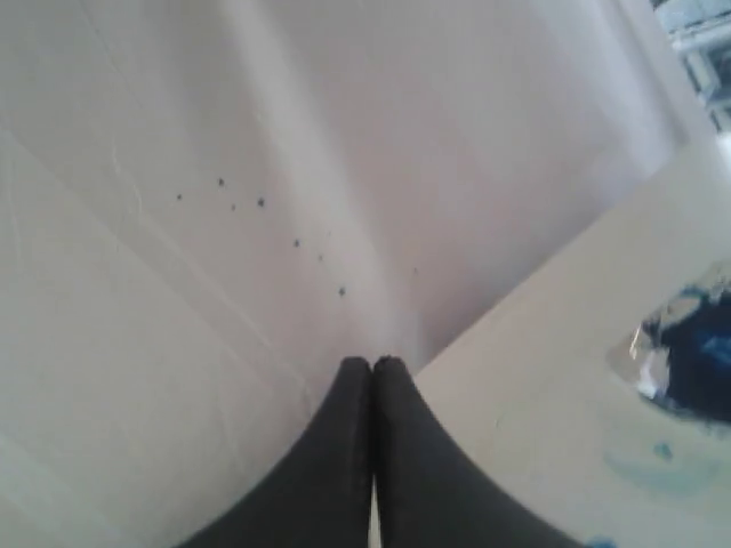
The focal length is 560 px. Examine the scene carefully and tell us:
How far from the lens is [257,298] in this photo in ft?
2.46

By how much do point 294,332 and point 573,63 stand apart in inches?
24.65

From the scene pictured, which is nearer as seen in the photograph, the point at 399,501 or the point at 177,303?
the point at 399,501

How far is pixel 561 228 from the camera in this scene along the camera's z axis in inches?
36.90

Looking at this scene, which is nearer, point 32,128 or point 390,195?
point 32,128

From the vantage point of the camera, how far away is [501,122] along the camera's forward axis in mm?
893

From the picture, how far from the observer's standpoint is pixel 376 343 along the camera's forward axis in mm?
835

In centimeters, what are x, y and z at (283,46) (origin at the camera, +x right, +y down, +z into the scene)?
(-10.9, -27.6, 77.0)

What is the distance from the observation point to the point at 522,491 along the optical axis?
1.670ft

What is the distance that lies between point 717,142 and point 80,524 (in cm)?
105.9

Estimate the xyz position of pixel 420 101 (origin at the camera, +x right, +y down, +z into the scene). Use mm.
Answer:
(86, -222, 845)

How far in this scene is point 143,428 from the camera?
68.5 cm

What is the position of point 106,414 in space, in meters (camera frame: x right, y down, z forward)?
(-0.301, 0.195, 0.665)

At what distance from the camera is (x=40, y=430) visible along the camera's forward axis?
63.1 centimetres

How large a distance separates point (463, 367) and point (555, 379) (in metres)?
0.17

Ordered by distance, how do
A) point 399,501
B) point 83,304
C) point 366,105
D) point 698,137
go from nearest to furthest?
1. point 399,501
2. point 83,304
3. point 366,105
4. point 698,137

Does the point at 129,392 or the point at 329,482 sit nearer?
the point at 329,482

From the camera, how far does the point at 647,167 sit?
38.48 inches

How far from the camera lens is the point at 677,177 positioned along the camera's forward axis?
892 mm

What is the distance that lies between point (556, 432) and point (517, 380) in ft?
0.38

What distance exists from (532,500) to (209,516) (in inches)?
16.78

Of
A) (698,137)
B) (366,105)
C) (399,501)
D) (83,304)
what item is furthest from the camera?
(698,137)

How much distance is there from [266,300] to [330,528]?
2.320 ft
